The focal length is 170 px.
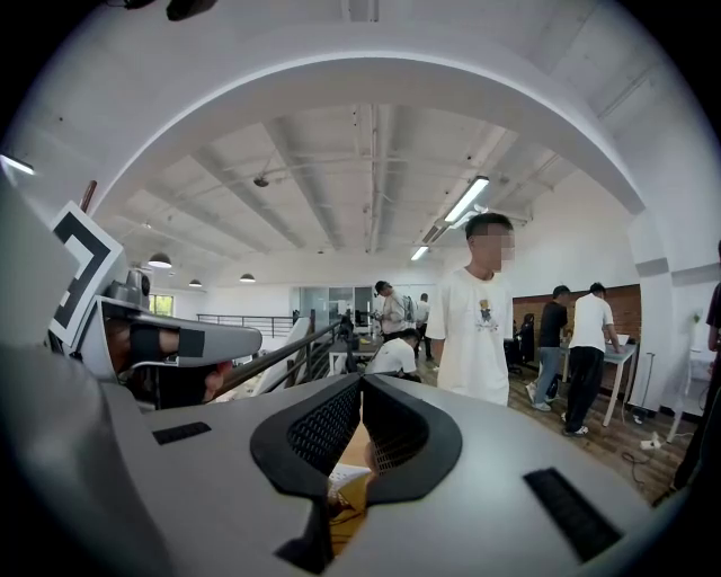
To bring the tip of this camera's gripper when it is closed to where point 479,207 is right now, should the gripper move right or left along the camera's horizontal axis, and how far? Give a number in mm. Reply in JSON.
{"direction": "right", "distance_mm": 1804}

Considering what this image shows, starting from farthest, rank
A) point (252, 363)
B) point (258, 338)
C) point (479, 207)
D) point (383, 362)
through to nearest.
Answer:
point (479, 207)
point (383, 362)
point (252, 363)
point (258, 338)

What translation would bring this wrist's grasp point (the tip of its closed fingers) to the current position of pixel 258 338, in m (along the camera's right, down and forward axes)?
(-0.086, -0.010, 0.028)

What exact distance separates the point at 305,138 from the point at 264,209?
7.270 feet

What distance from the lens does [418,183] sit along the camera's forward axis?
8.449ft

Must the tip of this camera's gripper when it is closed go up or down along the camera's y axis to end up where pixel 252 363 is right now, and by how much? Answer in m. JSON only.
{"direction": "down", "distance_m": 0.353}

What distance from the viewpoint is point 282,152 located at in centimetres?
184.1

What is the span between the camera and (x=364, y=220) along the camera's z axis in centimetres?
399.9

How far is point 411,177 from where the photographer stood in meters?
2.45

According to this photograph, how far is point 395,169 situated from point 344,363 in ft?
11.72

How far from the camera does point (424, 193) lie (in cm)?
282.8

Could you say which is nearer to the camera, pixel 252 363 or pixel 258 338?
pixel 258 338

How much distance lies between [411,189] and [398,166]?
2.137ft

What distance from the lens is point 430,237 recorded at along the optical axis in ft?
11.04

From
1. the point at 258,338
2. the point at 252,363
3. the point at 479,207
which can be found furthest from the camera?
the point at 479,207

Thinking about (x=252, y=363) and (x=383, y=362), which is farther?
(x=383, y=362)

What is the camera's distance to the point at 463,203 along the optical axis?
215.1cm

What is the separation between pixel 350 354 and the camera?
1.69 m

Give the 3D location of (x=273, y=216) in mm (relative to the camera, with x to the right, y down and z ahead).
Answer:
(-2212, -1825, 3733)

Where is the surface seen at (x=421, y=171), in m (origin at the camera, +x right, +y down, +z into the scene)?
(0.944, -1.885, 2.293)

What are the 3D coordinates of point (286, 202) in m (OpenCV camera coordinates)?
(-1.626, -1.896, 3.229)

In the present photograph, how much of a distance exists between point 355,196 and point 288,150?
1.50 meters

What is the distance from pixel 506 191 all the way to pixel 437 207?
1.41 metres

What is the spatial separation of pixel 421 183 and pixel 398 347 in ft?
8.81

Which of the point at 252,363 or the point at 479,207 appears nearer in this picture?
the point at 252,363

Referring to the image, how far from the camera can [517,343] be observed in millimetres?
2313

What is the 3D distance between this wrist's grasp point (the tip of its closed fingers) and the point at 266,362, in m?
1.04
